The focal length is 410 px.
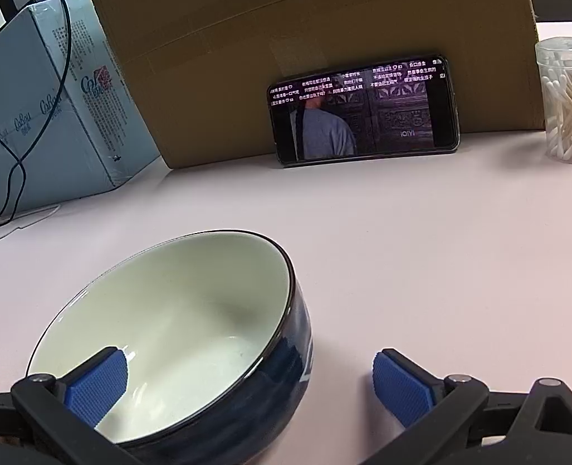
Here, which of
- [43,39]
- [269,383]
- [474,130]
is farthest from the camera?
[43,39]

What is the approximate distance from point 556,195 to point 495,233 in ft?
0.20

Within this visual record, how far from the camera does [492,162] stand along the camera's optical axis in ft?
0.95

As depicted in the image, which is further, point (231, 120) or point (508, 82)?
point (231, 120)

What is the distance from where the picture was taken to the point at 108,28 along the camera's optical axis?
0.42m

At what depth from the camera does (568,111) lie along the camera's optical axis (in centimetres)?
24.2

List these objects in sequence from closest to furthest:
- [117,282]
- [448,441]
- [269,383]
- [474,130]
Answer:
[448,441], [269,383], [117,282], [474,130]

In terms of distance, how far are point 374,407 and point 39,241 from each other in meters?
0.50

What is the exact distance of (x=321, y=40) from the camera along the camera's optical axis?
0.35 m

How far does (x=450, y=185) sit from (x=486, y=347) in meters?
0.15

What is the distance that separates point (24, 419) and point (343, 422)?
118mm

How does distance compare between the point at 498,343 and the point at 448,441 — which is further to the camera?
the point at 498,343

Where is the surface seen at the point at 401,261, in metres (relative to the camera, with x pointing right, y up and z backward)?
(0.065, -0.016, -0.228)

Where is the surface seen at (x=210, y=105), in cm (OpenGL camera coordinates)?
(-8.1, 14.0, -43.9)

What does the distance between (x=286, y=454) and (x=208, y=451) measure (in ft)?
0.17

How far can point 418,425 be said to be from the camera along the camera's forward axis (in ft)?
0.24

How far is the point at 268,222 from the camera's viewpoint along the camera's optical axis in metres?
0.32

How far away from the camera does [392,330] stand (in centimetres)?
18.6

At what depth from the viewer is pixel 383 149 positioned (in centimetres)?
34.9

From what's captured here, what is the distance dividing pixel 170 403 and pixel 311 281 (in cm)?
10.9

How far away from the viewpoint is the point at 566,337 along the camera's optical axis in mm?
146

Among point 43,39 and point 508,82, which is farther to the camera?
point 43,39

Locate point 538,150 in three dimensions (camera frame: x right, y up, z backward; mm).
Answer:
(202, 67, -284)
